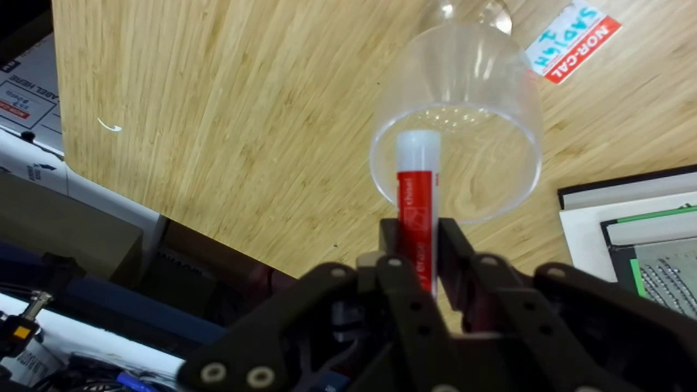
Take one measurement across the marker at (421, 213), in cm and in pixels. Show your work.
True size ≈ 1.6 cm
Edge pixels: (398, 213), (438, 213)
Size in the image = 438 − 398 = 40 px
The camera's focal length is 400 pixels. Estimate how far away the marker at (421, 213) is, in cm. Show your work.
Depth = focal length × true size ÷ size in the image = 400 × 1.6 ÷ 40 = 16.0 cm
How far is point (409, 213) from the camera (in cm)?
15.6
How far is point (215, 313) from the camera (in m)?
1.099
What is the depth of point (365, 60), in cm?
30.9
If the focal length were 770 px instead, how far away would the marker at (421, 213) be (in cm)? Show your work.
Depth = focal length × true size ÷ size in the image = 770 × 1.6 ÷ 40 = 30.8 cm
